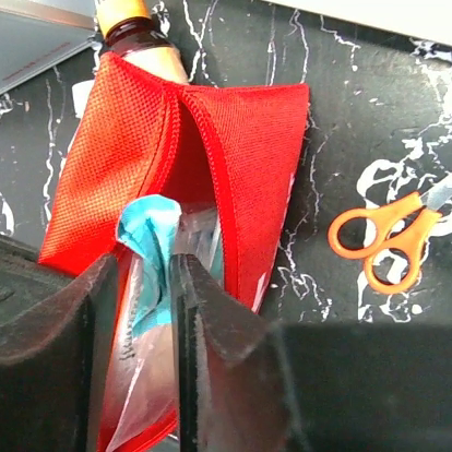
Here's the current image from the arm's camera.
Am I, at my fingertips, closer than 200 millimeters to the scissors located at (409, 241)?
yes
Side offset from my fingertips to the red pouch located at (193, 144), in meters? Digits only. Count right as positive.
+0.017
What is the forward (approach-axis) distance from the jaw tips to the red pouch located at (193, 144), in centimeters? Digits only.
2.1
